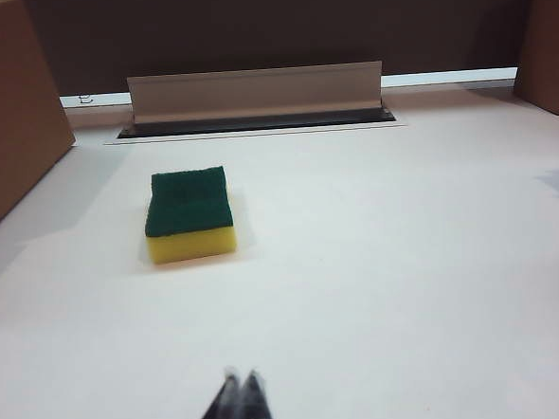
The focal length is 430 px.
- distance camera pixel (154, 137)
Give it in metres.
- around 0.58 metres
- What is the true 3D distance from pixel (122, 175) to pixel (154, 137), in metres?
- around 0.11 metres
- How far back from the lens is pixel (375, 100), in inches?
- around 26 inches
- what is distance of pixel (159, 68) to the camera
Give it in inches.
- around 26 inches
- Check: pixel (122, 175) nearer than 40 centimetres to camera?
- nope
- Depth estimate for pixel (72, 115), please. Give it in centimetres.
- around 67 centimetres
